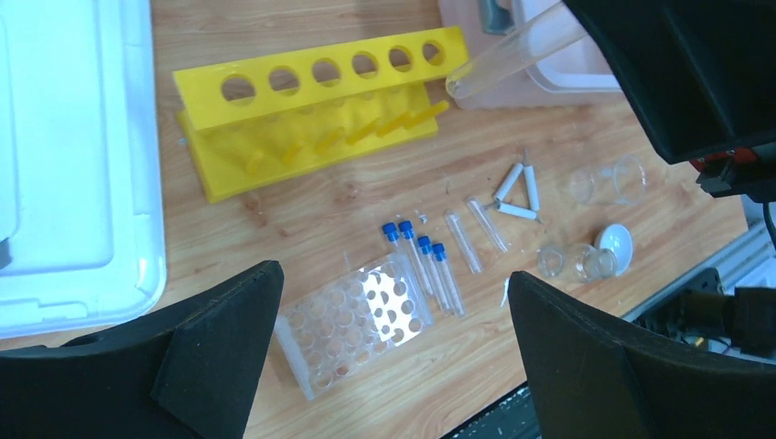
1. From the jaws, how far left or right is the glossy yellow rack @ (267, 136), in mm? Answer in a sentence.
Compared with the fingertips, the glossy yellow rack @ (267, 136) sits off to the side by 113 millimeters to the left.
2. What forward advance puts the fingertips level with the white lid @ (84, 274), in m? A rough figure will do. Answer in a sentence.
The forward distance from the fingertips along the gripper's pointing direction to the white lid @ (84, 274) is 0.07 meters.
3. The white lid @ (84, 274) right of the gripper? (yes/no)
No
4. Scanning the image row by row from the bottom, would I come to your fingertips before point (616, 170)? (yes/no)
Yes.
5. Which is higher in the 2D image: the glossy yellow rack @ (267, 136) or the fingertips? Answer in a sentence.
The glossy yellow rack @ (267, 136) is higher in the 2D image.
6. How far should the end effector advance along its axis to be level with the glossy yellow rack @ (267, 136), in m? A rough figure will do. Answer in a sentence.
Measured along the approach axis, the fingertips are short of the glossy yellow rack @ (267, 136) by 0.19 meters.
